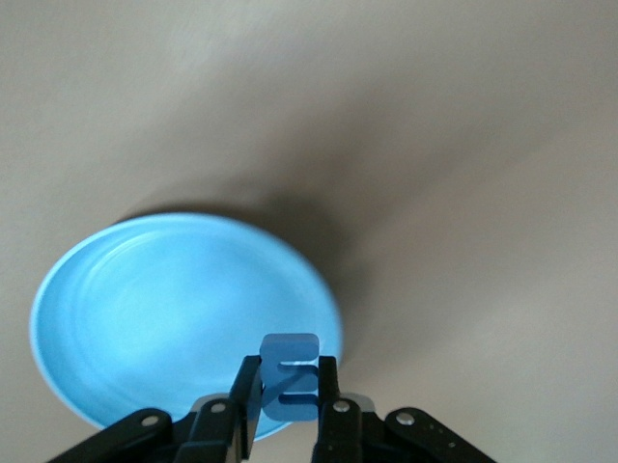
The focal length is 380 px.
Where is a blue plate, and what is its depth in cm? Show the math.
Position in the image: (151, 313)
Edge pixels: (38, 363), (305, 260)
Size in the image = sqrt((305 - 38)^2 + (363 - 260)^2) = 286 px
Physical size: about 18.4 cm
Depth = focal length * physical size / size in the image = 380 * 18.4 / 286 = 24.4 cm
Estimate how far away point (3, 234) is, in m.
0.228
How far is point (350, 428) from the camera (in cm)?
10.4
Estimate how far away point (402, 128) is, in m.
0.226
